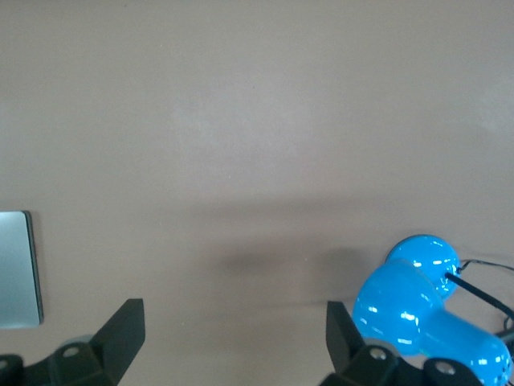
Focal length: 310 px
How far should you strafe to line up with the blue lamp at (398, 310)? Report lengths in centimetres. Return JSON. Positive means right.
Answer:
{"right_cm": 16.5}
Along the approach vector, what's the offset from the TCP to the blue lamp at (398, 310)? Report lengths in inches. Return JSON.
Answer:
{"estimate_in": 6.4}
